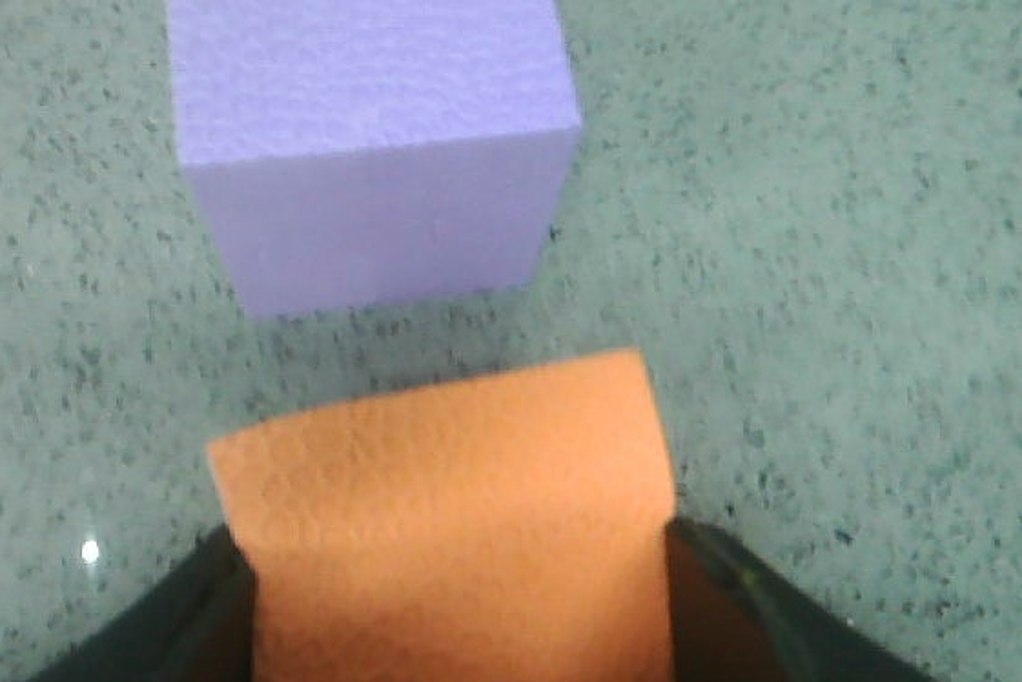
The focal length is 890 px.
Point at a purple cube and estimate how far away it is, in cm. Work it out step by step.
Pixel: (372, 150)
Opposite edges: (177, 150), (574, 150)
Apparent size = 574 - 177 = 397 px
Physical size: about 6.0 cm
Distance from the camera = focal length * physical size / apparent size = 890 * 6.0 / 397 = 13.5 cm
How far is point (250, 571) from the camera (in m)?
0.104
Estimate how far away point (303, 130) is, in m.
0.132
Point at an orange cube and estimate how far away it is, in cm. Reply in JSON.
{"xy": [465, 608], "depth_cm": 10.8}
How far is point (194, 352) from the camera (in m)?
0.182
